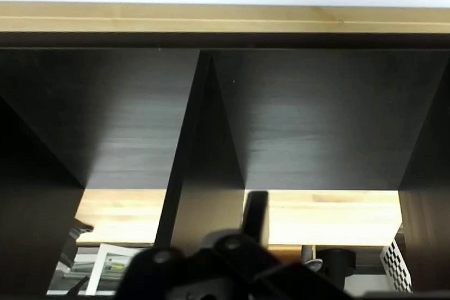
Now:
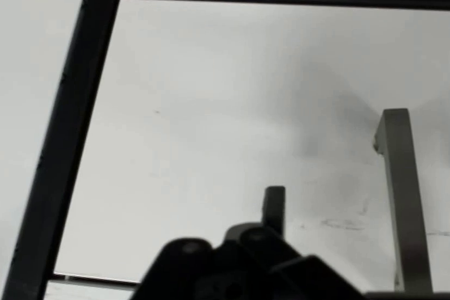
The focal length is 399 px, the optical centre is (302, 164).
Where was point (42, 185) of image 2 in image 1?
out of view
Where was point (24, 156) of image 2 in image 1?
out of view
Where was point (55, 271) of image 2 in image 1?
out of view
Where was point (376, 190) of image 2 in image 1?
out of view
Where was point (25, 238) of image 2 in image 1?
out of view
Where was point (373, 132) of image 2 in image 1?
out of view
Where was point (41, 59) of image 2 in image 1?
out of view
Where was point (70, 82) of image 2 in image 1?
out of view
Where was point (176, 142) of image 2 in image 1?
out of view
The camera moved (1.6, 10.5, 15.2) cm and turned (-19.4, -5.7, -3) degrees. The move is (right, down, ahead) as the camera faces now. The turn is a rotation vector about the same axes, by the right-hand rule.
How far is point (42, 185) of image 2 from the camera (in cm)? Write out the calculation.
In image 1: out of view, so can't triangulate
Depth by eye ~ 21.3 cm
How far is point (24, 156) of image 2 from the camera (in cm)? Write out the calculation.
In image 1: out of view, so can't triangulate
Depth by eye ~ 21.9 cm
